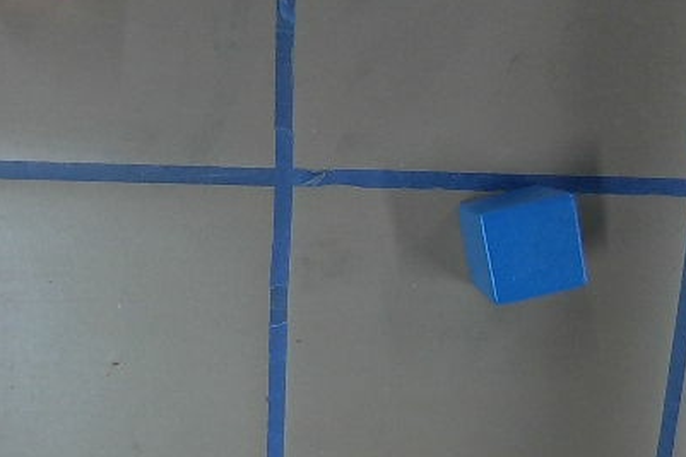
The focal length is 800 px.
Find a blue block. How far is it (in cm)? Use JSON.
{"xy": [522, 235], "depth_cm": 39.8}
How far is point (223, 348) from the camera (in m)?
0.458
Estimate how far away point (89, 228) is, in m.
0.440
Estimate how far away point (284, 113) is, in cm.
43.0
